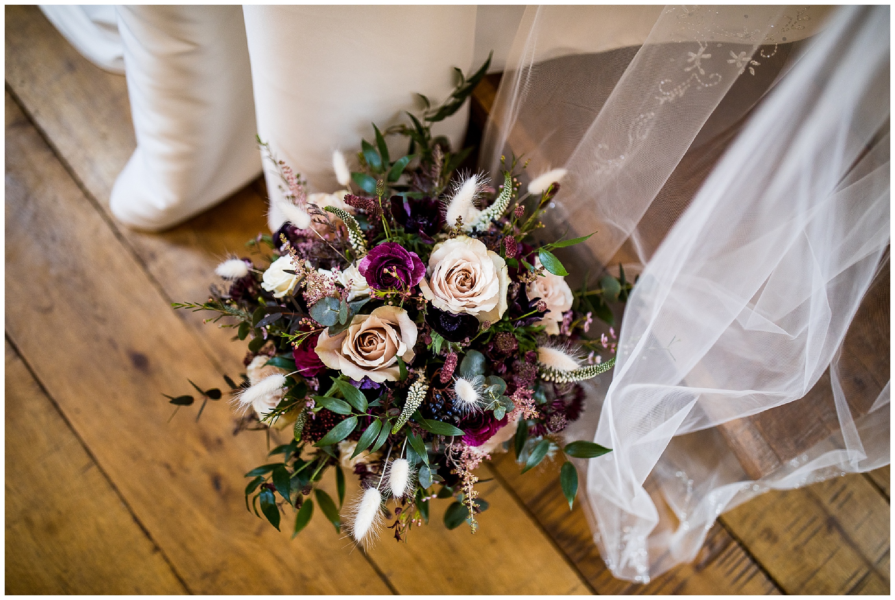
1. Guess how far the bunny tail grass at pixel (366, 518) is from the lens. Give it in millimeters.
463 mm
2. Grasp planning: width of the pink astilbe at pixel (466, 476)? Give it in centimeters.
2.8 cm
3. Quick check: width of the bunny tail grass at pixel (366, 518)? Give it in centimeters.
2.3 cm
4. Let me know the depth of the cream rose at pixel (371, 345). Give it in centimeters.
45.7 cm
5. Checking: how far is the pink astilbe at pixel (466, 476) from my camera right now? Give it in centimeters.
49.9 cm
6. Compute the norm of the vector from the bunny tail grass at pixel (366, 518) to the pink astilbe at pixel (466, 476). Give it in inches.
3.2 in
